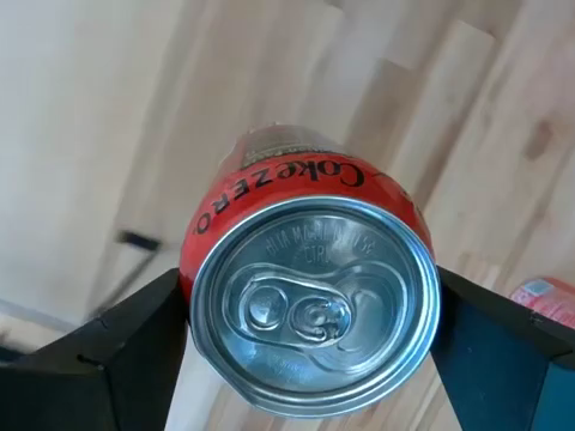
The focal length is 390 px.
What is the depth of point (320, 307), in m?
0.08
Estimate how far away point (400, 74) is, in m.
0.31
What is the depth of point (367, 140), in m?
0.32
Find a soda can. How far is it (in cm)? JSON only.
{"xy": [309, 279], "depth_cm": 8.1}
